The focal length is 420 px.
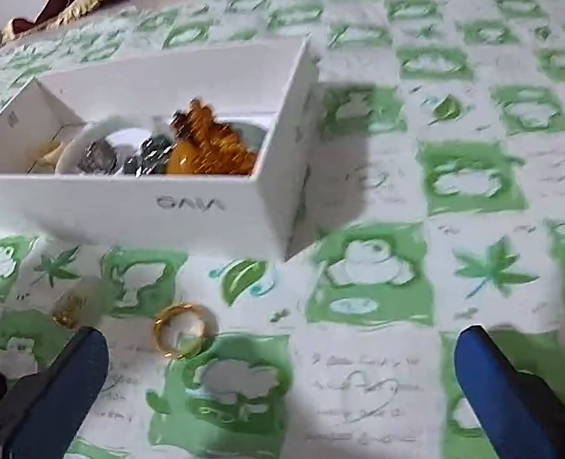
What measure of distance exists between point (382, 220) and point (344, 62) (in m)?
0.125

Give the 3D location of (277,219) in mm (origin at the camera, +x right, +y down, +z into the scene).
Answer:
(-2, -4, 149)

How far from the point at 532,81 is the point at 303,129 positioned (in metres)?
0.145

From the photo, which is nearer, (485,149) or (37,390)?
(37,390)

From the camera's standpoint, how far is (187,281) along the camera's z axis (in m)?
0.162

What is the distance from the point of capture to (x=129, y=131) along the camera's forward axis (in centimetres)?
23.7

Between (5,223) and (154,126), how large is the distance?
10.2cm

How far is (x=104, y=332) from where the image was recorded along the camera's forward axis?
5.99 inches

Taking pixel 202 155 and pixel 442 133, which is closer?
pixel 202 155

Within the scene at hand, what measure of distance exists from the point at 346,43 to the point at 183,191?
185 millimetres

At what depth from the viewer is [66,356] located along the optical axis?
90mm

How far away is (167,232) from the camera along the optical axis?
16.2 centimetres

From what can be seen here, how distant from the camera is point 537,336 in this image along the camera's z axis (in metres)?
0.118

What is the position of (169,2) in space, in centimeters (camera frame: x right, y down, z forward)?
(-12.2, -24.5, 39.9)

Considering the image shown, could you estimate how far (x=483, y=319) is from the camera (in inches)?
4.99

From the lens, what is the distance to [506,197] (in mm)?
156

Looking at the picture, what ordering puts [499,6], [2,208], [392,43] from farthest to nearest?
1. [499,6]
2. [392,43]
3. [2,208]
